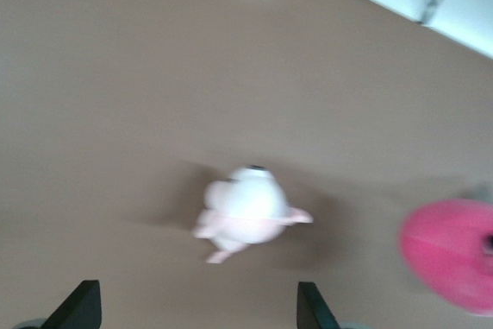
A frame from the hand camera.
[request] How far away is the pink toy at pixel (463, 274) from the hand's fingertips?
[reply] 15.8in
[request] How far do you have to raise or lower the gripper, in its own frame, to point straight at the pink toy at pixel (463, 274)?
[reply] 3.2in down
